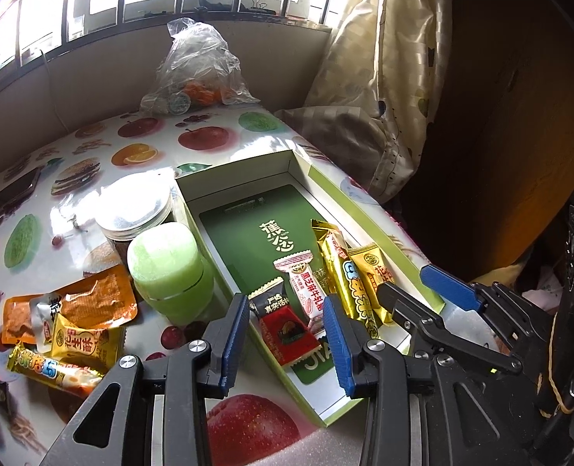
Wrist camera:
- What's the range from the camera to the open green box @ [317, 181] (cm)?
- 26.5 cm
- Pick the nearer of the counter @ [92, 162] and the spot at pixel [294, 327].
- the spot at pixel [294, 327]
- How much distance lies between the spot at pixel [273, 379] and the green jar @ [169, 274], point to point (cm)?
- 10.4 cm
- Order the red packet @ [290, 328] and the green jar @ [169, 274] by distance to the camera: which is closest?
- the green jar
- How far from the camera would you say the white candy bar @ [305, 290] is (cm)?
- 18.0 cm
